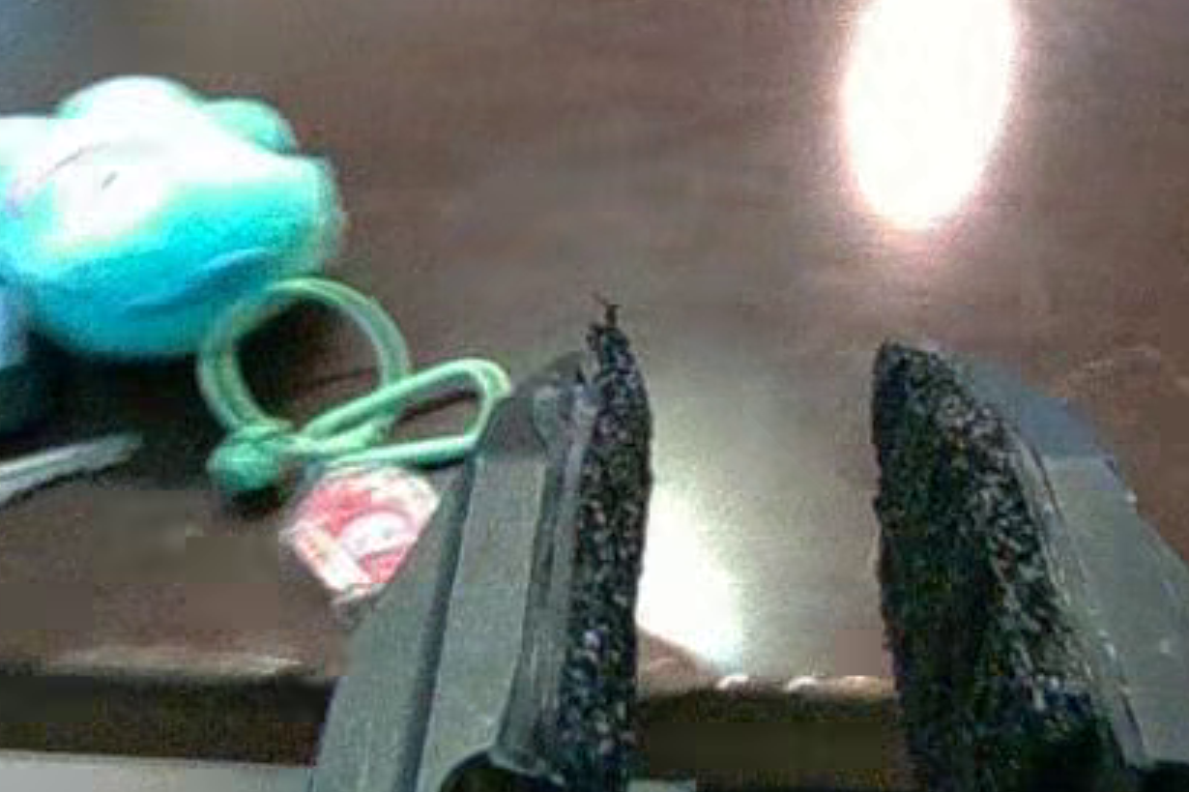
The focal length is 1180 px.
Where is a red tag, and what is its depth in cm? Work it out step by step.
Position in the image: (369, 526)
Endpoints: (308, 571), (414, 476)
Span in the image = √((414 − 308)² + (571 − 476)²) = 142 px
True span ≈ 2.5 cm
Distance = focal length × true span / span in the image = 1180 × 2.5 / 142 = 20.8 cm
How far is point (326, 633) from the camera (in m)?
0.194
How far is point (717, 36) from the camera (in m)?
0.375
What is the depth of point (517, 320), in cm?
25.7
